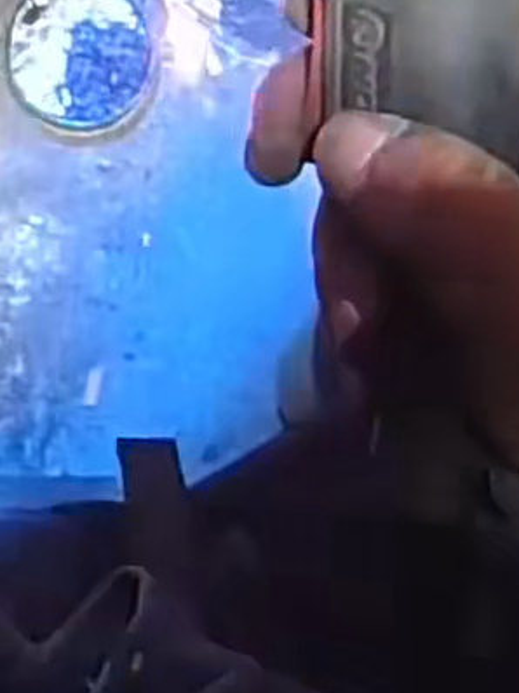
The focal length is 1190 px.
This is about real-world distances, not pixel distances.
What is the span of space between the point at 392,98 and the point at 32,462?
2.079 feet

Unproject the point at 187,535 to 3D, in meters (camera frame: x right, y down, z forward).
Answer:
(-0.026, 0.069, 0.437)

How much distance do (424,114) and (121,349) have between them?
0.61m

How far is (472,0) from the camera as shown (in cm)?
20.8

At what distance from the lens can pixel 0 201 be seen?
79.6 centimetres

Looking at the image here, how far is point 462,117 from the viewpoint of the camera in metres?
0.22

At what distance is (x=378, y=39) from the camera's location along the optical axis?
218mm

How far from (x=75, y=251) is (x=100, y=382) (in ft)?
0.30

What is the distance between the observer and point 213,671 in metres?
0.33

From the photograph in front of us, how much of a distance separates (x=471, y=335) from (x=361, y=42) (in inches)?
2.28

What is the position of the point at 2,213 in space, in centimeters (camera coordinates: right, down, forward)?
(-17.2, -8.9, 79.8)

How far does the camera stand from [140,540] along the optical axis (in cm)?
43.7

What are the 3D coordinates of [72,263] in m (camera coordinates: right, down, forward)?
(-0.126, -0.056, 0.805)

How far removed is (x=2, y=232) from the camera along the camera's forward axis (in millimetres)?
800

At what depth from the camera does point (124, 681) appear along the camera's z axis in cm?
30.7

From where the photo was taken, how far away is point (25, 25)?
29.63 inches

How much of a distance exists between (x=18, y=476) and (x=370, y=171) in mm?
642

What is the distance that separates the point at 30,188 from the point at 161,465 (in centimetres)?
36.9
